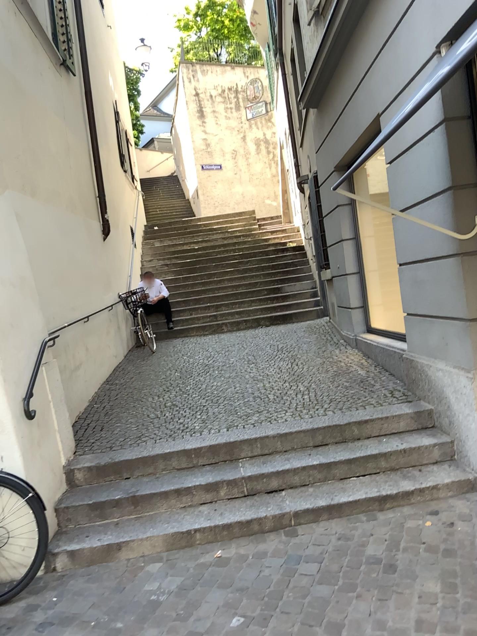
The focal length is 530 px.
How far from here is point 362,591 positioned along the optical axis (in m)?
2.49

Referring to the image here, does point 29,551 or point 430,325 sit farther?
point 430,325

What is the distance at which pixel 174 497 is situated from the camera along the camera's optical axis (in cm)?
350

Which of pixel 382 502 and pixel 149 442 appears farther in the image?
pixel 149 442

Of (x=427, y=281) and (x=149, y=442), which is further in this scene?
(x=149, y=442)

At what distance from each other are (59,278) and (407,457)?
333cm

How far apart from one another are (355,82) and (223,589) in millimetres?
4144

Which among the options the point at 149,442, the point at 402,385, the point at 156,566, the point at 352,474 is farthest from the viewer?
the point at 402,385

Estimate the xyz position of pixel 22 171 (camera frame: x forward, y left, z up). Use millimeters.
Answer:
(4375, 1793, 1195)

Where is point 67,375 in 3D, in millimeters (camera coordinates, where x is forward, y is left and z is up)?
(4480, 1458, -499)

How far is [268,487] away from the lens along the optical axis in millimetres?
3492

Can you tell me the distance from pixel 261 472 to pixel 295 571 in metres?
0.90

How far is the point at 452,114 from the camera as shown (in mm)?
3176

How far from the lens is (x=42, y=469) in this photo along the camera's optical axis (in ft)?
11.1

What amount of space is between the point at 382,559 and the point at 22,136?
418 cm

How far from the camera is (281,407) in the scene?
4426mm

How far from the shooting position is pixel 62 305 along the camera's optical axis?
478cm

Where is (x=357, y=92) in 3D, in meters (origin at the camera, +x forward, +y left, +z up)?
(4.61, -1.03, 1.95)

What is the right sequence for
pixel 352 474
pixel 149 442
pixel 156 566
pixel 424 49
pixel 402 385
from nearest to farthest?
pixel 156 566, pixel 424 49, pixel 352 474, pixel 149 442, pixel 402 385

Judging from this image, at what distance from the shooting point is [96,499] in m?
3.47

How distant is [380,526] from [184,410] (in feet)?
7.00

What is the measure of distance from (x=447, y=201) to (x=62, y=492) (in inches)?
124

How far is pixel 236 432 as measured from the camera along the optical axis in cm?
394
